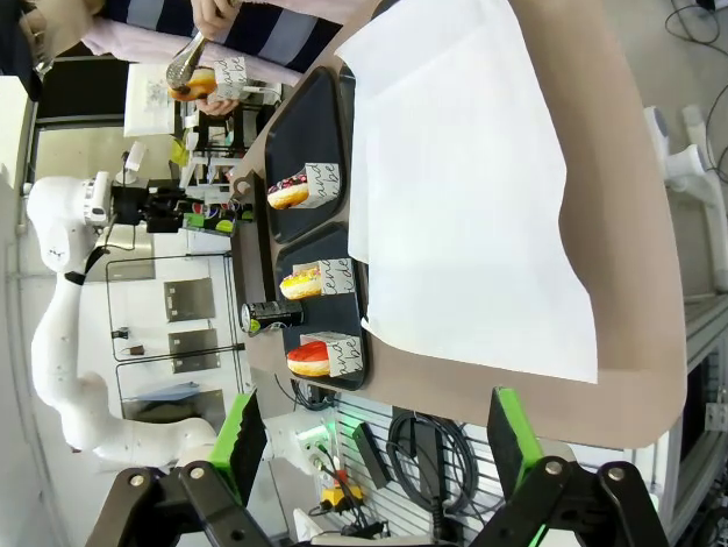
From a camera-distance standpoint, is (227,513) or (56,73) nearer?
(227,513)

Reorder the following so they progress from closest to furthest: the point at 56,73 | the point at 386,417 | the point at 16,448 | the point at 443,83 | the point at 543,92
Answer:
the point at 543,92, the point at 443,83, the point at 386,417, the point at 16,448, the point at 56,73

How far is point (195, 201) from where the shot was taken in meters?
0.721

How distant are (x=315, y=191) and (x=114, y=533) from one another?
580 mm

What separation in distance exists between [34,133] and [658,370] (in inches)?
174.52

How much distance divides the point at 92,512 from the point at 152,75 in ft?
12.986

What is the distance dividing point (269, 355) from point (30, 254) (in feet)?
11.217

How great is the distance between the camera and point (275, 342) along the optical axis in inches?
37.95

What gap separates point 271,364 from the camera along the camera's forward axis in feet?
3.282

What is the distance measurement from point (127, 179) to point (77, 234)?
0.471 feet

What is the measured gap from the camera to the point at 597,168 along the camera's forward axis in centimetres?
28.8

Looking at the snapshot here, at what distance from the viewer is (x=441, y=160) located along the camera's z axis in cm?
41.9

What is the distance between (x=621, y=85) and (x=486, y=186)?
0.155 m

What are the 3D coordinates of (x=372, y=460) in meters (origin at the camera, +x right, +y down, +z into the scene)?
(0.020, 0.426, 0.899)

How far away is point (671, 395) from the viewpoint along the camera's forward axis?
241 millimetres

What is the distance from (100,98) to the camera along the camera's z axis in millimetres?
3163

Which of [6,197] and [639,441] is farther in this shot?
[6,197]

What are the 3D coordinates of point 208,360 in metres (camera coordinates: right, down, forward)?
(-1.589, 0.881, 4.051)

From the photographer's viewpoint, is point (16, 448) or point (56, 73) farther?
point (56, 73)

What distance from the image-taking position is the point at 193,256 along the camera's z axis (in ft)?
13.091

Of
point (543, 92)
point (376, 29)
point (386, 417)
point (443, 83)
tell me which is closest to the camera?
point (543, 92)

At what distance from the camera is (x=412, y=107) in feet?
1.491

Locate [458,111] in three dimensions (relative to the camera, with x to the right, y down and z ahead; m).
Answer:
(0.094, -0.162, 0.392)
